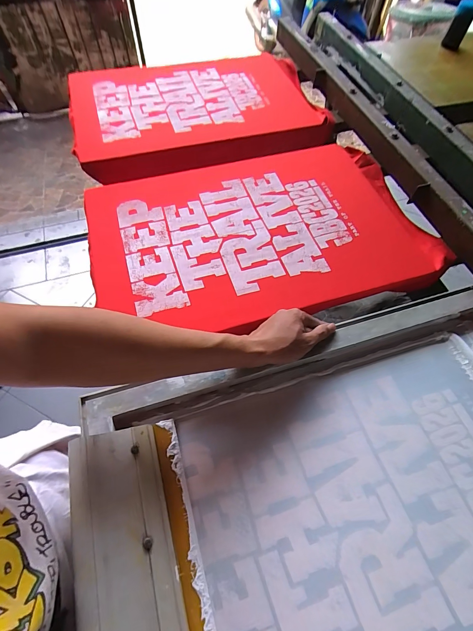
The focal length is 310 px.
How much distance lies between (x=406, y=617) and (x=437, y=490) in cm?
14.1

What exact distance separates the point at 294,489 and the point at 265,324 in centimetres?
21.7

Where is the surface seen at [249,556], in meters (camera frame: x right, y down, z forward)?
(0.015, 0.281, 0.359)

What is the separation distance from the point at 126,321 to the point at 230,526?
274 millimetres

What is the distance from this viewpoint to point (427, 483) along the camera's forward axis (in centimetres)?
40.0

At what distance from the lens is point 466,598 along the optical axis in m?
0.344

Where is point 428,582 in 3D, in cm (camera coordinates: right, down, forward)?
(21.9, 30.4, 35.1)

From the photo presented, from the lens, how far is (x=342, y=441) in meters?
0.421

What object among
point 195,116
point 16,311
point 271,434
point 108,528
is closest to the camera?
point 16,311

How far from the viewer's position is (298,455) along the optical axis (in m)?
0.412

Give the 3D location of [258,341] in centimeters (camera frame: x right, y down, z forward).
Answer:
(2.9, 3.4, 40.4)

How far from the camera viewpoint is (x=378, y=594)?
1.133ft

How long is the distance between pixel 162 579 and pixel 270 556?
0.123m

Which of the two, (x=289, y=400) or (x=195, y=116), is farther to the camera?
(x=195, y=116)

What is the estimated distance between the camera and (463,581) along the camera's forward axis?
1.154ft

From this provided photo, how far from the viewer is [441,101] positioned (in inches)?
33.72

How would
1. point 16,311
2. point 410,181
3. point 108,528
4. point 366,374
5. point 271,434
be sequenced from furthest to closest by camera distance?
point 410,181 → point 366,374 → point 271,434 → point 108,528 → point 16,311

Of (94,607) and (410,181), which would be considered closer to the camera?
(94,607)

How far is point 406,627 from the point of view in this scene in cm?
33.3

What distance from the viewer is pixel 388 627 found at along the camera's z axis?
0.333 m

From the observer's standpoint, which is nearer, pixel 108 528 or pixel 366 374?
pixel 108 528

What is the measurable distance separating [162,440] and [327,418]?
229 mm

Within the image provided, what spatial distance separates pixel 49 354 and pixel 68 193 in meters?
2.110
